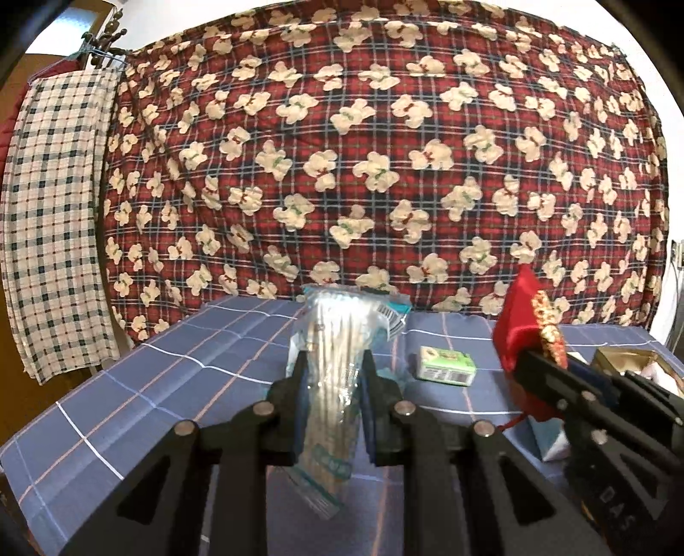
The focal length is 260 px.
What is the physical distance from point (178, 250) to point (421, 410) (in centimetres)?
66.5

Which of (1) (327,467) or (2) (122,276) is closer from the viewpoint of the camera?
(1) (327,467)

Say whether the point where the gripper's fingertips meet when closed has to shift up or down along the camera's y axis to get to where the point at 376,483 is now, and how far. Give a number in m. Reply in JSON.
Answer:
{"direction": "down", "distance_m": 0.108}

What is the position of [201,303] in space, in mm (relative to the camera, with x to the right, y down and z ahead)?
(-333, 26, 595)

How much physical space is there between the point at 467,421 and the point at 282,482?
0.181 metres

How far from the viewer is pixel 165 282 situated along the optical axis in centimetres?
59.4

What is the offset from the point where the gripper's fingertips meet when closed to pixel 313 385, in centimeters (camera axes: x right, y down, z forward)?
(-0.9, 0.6, -2.0)

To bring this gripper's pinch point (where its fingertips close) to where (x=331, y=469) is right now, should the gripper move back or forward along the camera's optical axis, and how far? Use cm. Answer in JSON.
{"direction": "back", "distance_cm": 3.5}

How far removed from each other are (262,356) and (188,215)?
1.402 feet

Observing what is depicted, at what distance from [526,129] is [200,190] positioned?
66.9 centimetres

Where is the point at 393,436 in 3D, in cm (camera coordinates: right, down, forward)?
(1.8, 4.3, 6.9)

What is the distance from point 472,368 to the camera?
261 mm

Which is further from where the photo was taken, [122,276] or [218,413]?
[122,276]

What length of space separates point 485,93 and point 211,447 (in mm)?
589

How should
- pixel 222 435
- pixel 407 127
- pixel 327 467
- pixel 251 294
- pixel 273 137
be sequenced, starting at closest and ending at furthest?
pixel 222 435 → pixel 327 467 → pixel 407 127 → pixel 273 137 → pixel 251 294

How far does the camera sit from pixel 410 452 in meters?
0.061

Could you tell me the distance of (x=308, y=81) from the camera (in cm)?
38.4

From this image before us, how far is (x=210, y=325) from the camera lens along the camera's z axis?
408 millimetres

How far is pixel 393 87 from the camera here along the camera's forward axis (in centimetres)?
36.1

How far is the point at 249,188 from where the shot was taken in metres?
0.455

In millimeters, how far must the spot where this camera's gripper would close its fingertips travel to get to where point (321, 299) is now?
32

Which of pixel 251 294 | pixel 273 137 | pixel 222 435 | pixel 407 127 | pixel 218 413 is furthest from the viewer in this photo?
pixel 251 294

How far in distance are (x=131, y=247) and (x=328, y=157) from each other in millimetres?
600

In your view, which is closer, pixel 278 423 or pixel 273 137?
pixel 278 423

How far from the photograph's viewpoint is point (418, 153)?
38.2cm

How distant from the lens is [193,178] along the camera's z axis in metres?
0.468

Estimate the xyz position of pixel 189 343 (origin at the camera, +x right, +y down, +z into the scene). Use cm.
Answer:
(-21.5, 7.5, 33.9)
